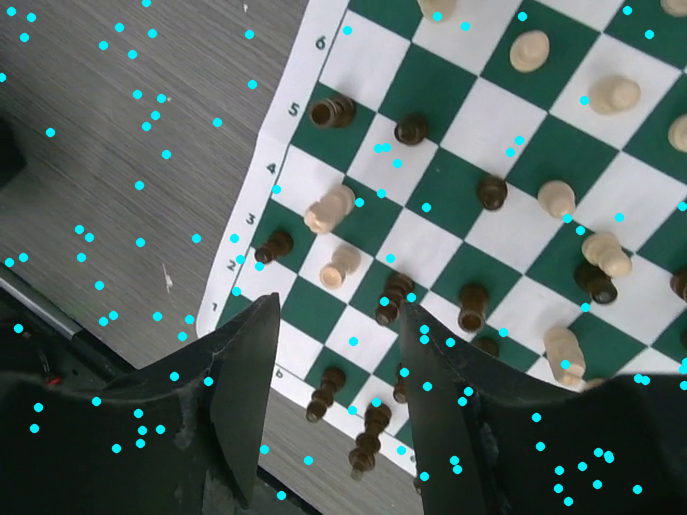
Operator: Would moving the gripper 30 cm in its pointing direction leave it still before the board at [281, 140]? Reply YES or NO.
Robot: NO
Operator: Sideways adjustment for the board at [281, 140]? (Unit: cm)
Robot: 3.4 cm left
